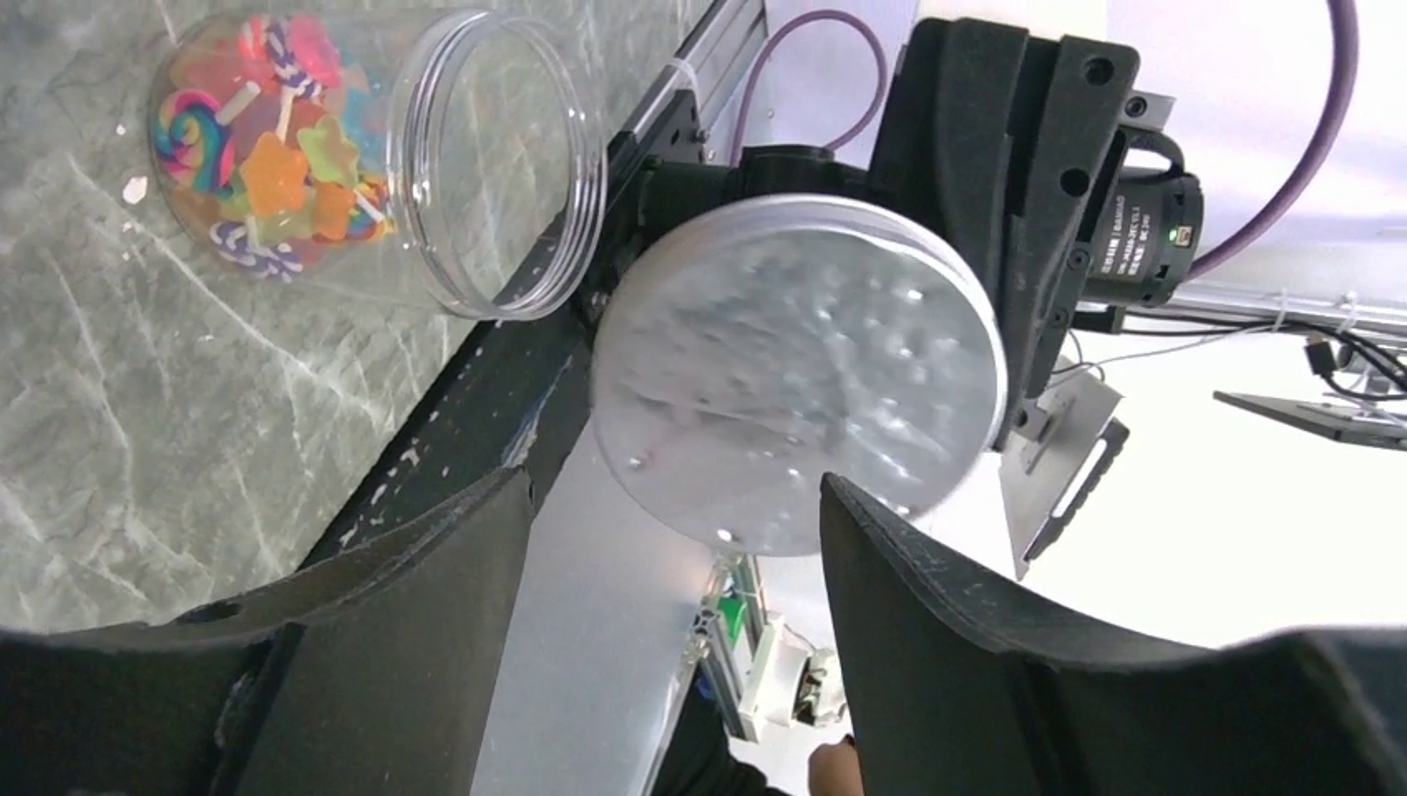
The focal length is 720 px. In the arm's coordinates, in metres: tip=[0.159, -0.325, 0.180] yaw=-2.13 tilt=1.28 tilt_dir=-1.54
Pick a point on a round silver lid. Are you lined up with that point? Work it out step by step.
Round silver lid: at (798, 364)
Where the gripper would land if lowered straight down: (616, 476)
Gap right in the image ≈ 0.008 m
Gap up in the image ≈ 0.027 m
Image right, in the arm's axes = (cos(yaw), sin(yaw)) = (cos(-2.13), sin(-2.13)) = (-0.531, -0.848)
Image up, in the arm's axes = (-sin(yaw), cos(yaw)) = (0.848, -0.531)
Move = gap right × image right + gap up × image up = 0.008 × (-0.531, -0.848) + 0.027 × (0.848, -0.531) = (0.019, -0.021) m
Goal = tip + move = (0.159, -0.325) + (0.019, -0.021) = (0.178, -0.346) m
Length of the move = √(0.019² + (-0.021)²) = 0.028 m
Lined up (within 0.02 m)? 0.028 ≥ 0.02, so no
